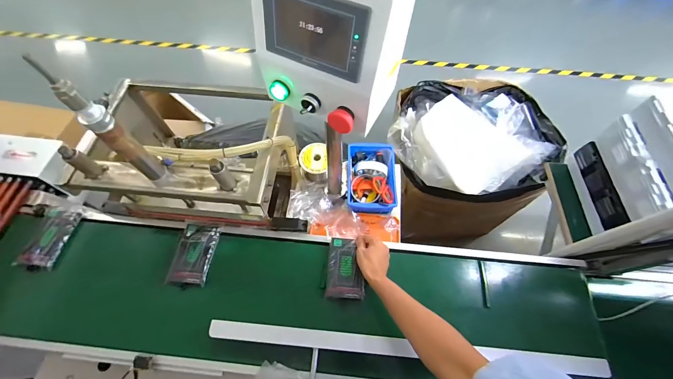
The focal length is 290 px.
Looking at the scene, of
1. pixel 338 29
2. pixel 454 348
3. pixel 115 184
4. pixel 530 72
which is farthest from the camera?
pixel 530 72

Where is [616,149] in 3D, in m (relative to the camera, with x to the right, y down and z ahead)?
(0.675, -0.097, 0.697)

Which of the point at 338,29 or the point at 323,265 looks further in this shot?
the point at 323,265

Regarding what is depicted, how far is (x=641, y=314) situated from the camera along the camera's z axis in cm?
64.1

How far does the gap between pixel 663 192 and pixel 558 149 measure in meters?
0.461

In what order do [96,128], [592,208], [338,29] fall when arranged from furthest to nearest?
1. [592,208]
2. [96,128]
3. [338,29]

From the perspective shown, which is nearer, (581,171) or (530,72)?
(581,171)

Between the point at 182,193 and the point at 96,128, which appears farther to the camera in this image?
the point at 182,193

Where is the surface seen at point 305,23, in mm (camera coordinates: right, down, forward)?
(-38, -199, 346)

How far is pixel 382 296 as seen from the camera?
1.793ft

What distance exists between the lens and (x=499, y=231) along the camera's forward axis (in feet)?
5.031

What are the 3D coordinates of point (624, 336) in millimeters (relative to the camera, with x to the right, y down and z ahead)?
(681, 348, 683)

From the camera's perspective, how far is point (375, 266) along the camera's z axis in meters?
0.581

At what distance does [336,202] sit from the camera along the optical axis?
82.7 cm

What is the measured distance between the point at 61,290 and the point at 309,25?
908 mm

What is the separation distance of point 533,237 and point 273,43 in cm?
149.4

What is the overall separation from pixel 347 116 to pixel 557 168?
0.829m

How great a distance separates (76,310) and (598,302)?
1321mm

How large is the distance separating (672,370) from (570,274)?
0.965 feet

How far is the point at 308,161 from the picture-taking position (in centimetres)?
78.1

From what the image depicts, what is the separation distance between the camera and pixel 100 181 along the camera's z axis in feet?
1.780

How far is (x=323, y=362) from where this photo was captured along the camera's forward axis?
22.70 inches

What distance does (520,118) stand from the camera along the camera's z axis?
3.714 ft
